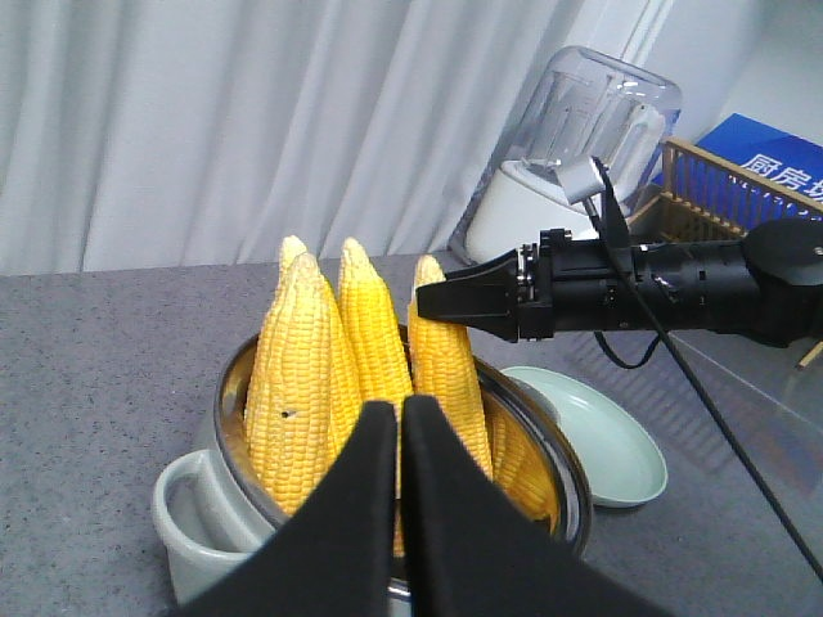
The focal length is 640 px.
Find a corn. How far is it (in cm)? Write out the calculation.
Location: (287, 437)
Edges: (259, 382), (330, 385)
Size in pixels = sqrt((330 - 259)^2 + (385 - 382)^2) = 71 px
Real size ≈ 4.1 cm
Depth = focal length * real size / size in pixels = 640 * 4.1 / 71 = 37.0 cm
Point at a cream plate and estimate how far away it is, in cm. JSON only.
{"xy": [624, 463], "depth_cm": 69.1}
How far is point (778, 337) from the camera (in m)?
0.37
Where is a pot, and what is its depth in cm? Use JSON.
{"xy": [215, 514], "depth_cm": 31.9}
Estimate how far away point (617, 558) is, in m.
0.57
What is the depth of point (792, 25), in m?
1.33
